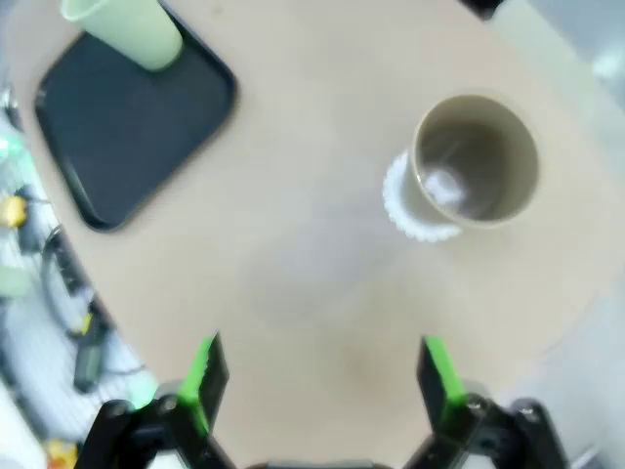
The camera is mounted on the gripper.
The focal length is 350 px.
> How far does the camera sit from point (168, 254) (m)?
Roughly 0.384 m
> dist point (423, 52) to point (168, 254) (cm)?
Roughly 37.3 cm
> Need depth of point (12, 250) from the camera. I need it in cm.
Roughly 60.2 cm
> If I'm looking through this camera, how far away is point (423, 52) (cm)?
Roughly 34.9 cm
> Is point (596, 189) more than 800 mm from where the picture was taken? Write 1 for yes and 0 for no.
0
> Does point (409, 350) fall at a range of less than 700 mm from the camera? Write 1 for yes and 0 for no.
1
